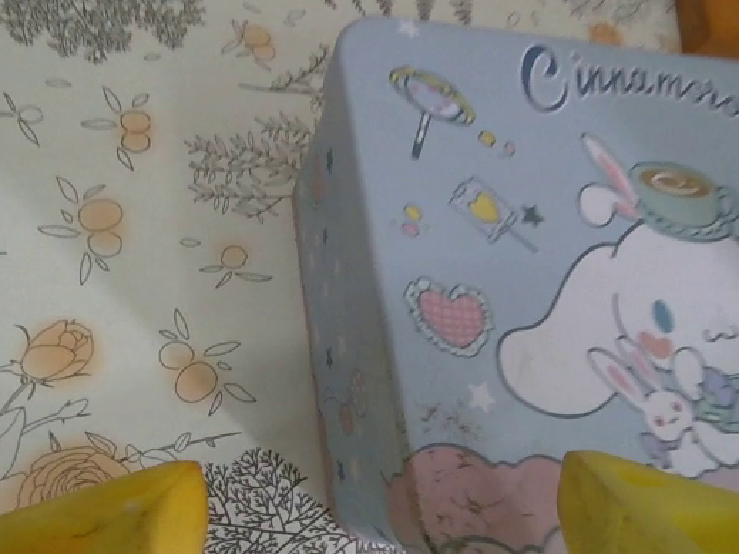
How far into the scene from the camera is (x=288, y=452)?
0.546ft

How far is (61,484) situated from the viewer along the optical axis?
0.479 feet

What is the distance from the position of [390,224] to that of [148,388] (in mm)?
91

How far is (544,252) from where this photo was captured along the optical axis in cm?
12.8

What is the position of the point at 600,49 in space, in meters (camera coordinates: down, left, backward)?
(-0.065, -0.066, -0.157)

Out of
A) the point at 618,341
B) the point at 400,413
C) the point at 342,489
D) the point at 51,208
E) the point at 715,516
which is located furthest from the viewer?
the point at 51,208

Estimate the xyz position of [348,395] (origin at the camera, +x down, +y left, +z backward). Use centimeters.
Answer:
(3.0, 0.5, -13.8)

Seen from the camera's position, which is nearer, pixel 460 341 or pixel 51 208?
pixel 460 341

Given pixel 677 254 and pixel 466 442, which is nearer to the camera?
pixel 466 442

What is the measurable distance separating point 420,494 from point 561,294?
55mm

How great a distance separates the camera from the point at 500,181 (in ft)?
0.432

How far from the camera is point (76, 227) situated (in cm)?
17.1

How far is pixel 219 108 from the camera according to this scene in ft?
0.663

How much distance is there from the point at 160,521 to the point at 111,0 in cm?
19.8

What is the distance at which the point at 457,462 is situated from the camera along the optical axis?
10.3 centimetres

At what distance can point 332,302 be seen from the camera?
148mm

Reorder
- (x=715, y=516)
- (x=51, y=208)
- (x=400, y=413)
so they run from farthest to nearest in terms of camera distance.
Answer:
(x=51, y=208) > (x=400, y=413) > (x=715, y=516)

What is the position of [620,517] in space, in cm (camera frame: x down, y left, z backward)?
(3.1, -3.2, -7.1)

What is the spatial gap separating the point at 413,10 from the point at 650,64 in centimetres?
12.3

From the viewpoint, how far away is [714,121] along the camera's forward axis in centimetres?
16.4

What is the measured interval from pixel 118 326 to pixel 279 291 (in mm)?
50

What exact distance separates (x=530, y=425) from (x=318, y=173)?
89mm

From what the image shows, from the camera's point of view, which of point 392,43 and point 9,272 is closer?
point 392,43
